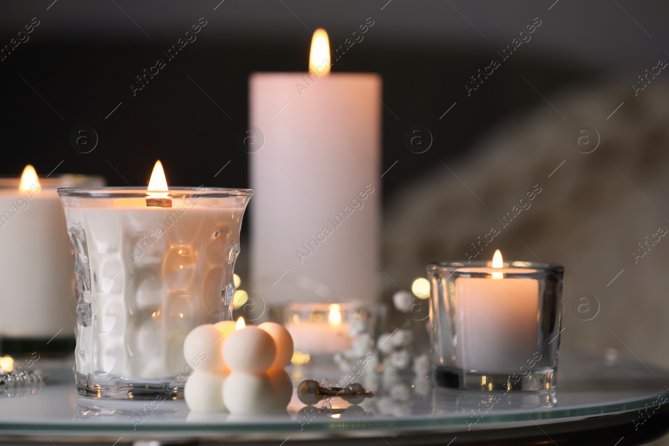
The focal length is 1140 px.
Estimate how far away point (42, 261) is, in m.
0.541
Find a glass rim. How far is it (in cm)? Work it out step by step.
Position in the image: (146, 193)
Opposite edges: (57, 192), (253, 192)
Span in pixels = 253 - 57 = 196 px
Physical span ≈ 7.6 cm
Distance from the camera = focal length × physical span / span in pixels = 1140 × 7.6 / 196 = 44.2 cm
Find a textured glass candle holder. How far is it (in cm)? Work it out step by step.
Position in the image: (149, 281)
Opposite edges: (112, 396), (179, 189)
Span in pixels = √((179 - 112)² + (396 - 189)²) = 218 px
Physical span ≈ 8.6 cm
Distance from the camera = focal length × physical span / span in pixels = 1140 × 8.6 / 218 = 45.0 cm
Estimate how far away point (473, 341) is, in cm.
47.3
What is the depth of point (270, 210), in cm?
62.7
